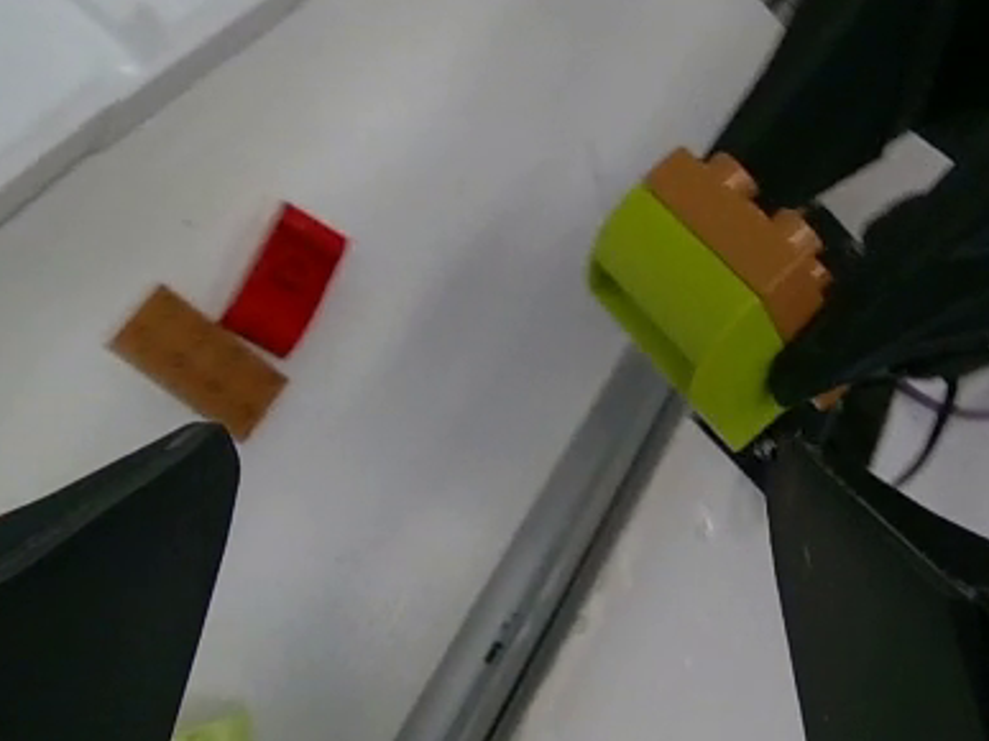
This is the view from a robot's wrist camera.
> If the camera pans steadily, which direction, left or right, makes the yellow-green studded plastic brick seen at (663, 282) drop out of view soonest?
left
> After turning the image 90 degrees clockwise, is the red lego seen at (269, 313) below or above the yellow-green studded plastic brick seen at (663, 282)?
above
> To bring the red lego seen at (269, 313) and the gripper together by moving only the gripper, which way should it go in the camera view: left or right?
left
